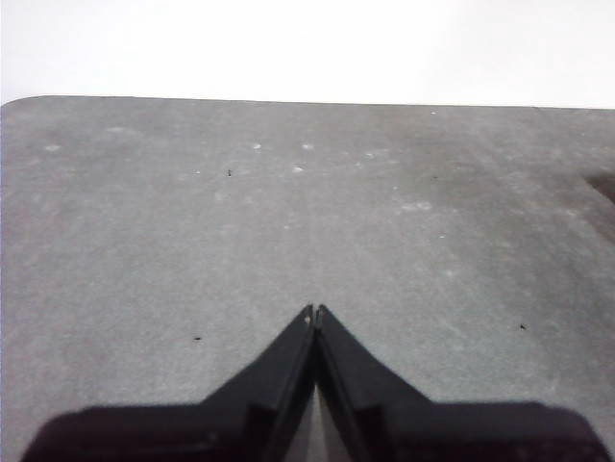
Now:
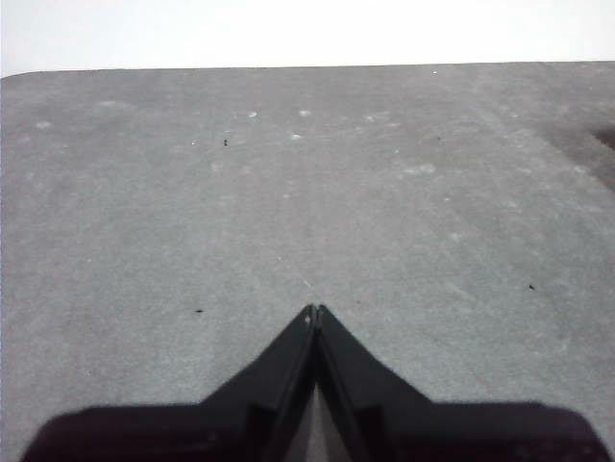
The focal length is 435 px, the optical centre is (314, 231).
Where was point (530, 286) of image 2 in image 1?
[521, 326]
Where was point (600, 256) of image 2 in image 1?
[589, 299]
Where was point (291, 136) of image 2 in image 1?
[293, 168]
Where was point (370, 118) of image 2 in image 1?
[370, 155]
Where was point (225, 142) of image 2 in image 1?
[229, 172]
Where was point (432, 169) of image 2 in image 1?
[429, 207]
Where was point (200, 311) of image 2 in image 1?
[198, 338]
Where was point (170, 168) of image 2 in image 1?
[174, 196]
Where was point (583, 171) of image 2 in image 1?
[575, 215]
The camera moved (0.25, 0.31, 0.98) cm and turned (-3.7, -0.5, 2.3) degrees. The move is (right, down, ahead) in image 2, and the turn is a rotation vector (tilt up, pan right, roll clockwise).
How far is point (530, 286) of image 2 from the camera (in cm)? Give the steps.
Match in image 1: (521, 326)
Lens distortion: small
Corrected for the turn = (521, 326) rotated by (3.7, 0.5, -2.3) degrees = (526, 289)
Shift in x = 526 − 530 = -4 px, too small to triangulate
Estimated depth ≈ 29.7 cm
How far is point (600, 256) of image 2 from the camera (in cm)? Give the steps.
Match in image 1: (589, 299)
Lens distortion: small
Corrected for the turn = (589, 299) rotated by (3.7, 0.5, -2.3) degrees = (594, 260)
Shift in x = 594 − 600 = -6 px, too small to triangulate
Estimated depth ≈ 32.3 cm
